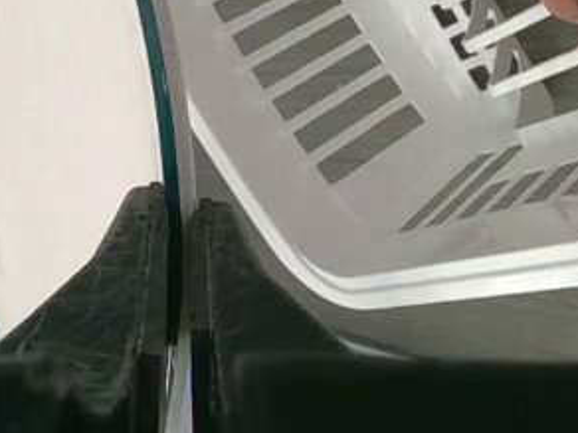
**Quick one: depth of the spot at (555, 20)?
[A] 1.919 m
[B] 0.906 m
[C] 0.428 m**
C

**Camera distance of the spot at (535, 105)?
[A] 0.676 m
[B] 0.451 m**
B

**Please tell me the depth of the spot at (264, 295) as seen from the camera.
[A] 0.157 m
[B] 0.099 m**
B

